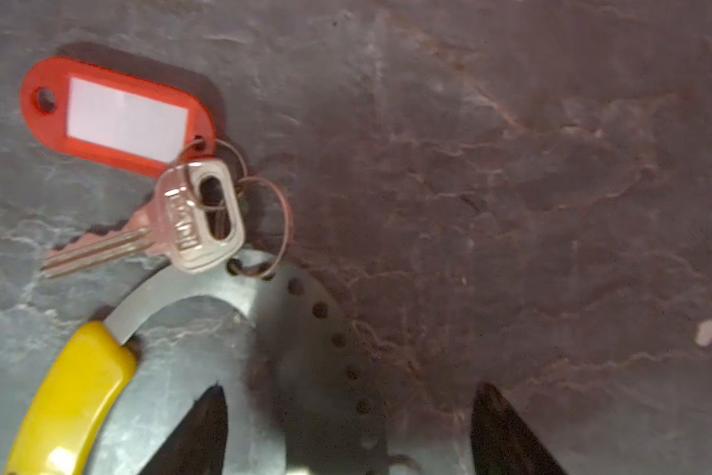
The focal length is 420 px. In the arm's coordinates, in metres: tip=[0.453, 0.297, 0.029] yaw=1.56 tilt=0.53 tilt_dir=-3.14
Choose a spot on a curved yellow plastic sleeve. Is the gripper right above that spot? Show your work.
Curved yellow plastic sleeve: at (94, 368)
Spot straight below the gripper: (339, 389)
Offset right in the image: about -0.060 m
Offset up in the image: about 0.007 m
Image right, in the arm's axes = (cos(yaw), sin(yaw)) = (cos(1.56), sin(1.56)) = (0.011, 1.000)
Image up, in the arm's axes = (-sin(yaw), cos(yaw)) = (-1.000, 0.011)
Move = offset right * image right + offset up * image up = -0.060 * (0.011, 1.000) + 0.007 * (-1.000, 0.011) = (-0.008, -0.060) m
New position = tip + move = (0.453, 0.297) + (-0.008, -0.060) = (0.445, 0.237) m
Distance to move = sqrt((-0.008)^2 + (-0.060)^2) = 0.061 m
Lined up (within 0.02 m)? 0.061 >= 0.02, so no
